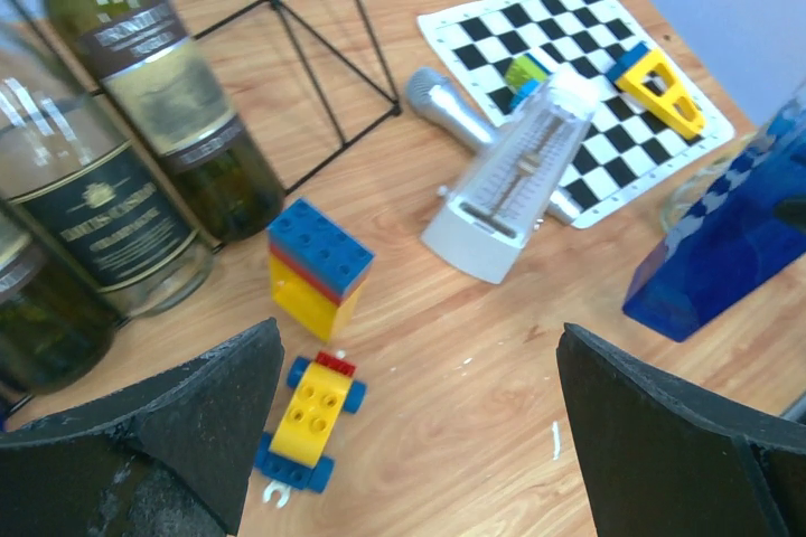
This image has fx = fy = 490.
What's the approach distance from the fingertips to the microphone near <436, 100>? 38.5 cm
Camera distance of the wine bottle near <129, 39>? 30.0 cm
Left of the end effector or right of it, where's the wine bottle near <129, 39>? left
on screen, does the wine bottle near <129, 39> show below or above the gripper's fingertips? above
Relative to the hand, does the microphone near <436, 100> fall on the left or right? right
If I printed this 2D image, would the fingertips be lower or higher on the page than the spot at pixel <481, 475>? higher
